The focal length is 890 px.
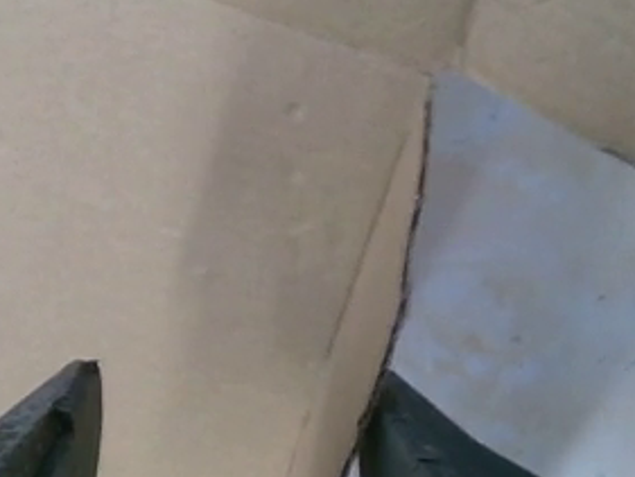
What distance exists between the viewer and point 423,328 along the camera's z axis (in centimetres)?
29.7

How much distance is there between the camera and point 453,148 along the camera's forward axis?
297mm

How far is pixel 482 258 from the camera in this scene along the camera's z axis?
0.953ft

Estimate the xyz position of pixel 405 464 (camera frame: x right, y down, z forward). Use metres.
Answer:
(0.010, 0.027, 0.105)

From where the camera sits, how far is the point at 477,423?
11.34 inches

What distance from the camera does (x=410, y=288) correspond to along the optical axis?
0.981 ft

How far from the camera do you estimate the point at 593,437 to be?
0.900ft

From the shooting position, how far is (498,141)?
0.954 ft

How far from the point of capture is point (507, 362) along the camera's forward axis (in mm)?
286

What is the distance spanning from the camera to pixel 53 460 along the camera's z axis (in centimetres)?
10.6
